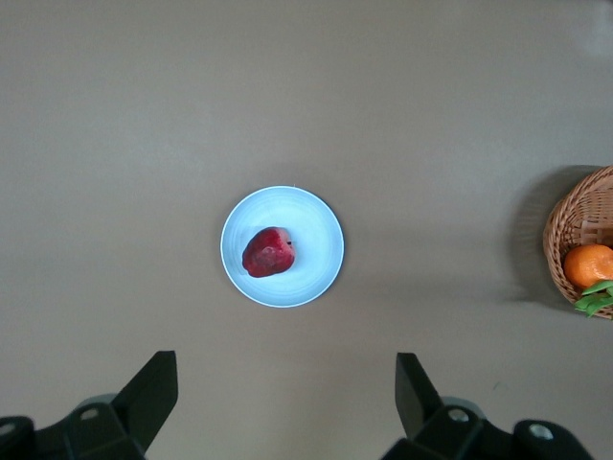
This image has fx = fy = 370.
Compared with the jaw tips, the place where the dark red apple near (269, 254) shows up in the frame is higher.
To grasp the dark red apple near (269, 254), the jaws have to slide left.
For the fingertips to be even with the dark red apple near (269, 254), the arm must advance 39.6 cm.
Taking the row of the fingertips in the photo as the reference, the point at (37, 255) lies above it.
